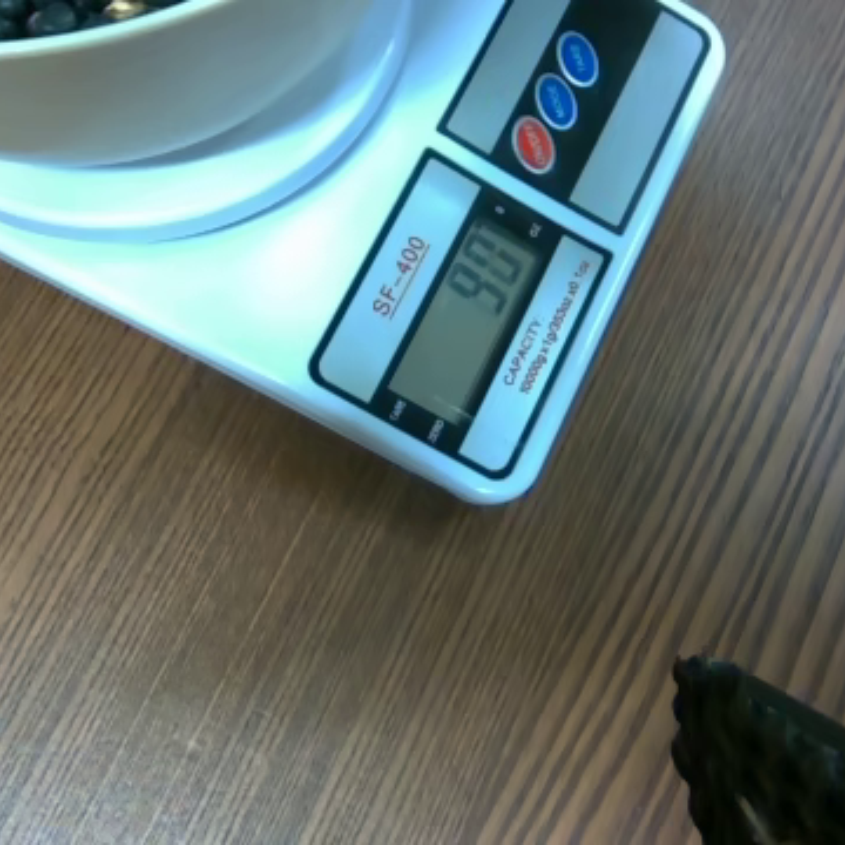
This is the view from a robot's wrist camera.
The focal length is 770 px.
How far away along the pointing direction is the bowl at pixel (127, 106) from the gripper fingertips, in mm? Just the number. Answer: 65
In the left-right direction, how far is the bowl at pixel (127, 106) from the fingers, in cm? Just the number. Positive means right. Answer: -3.4
